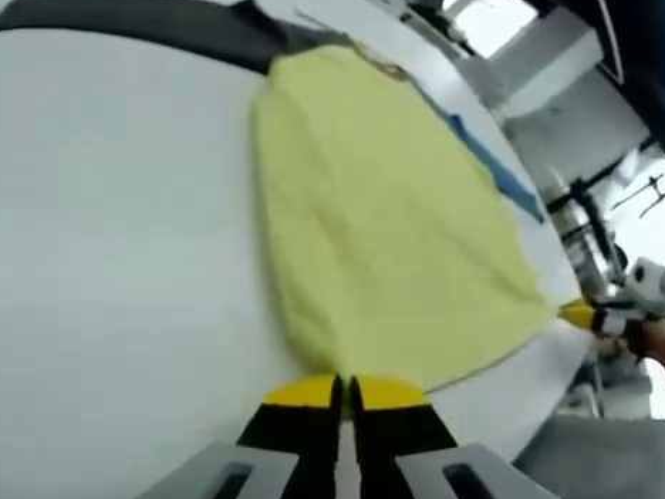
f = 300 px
**Question:** Say how much deeper the surface at (336, 189) sits than the surface at (250, 390).
[A] 7.8 cm
[B] 3.7 cm
[C] 0.9 cm
[D] 1.8 cm
**Answer:** A

**Question:** I'd like the distance from the camera to the surface at (456, 120).
[A] 45.6 cm
[B] 24.7 cm
**Answer:** A

**Question:** closer to camera: the surface at (267, 216) or the surface at (132, 258)?
[A] the surface at (132, 258)
[B] the surface at (267, 216)
**Answer:** A

**Question:** what is distance of the surface at (478, 128) to the camera
[A] 33.4 cm
[B] 57.7 cm
[C] 19.3 cm
**Answer:** B

**Question:** Taking depth into account, what's the distance between the surface at (267, 216) and the surface at (132, 258)?
[A] 7.1 cm
[B] 12.0 cm
**Answer:** A

**Question:** Give the depth of the surface at (515, 255) relative to the camera.
[A] 64.8 cm
[B] 32.5 cm
**Answer:** B

